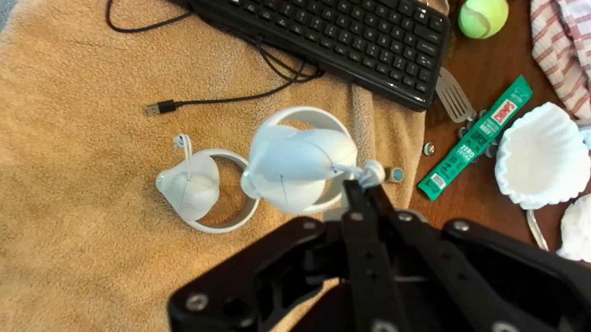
### width of the green packet?
A) 3.5cm
B) 1.6cm
A

### Distance from the tan towel located at (93, 193) to the green packet located at (477, 139)?
A) 12.3cm
B) 6.1cm
C) 24.7cm
D) 49.5cm
D

### Who's farther from the camera here, the tan towel or the green packet?
A) the green packet
B) the tan towel
A

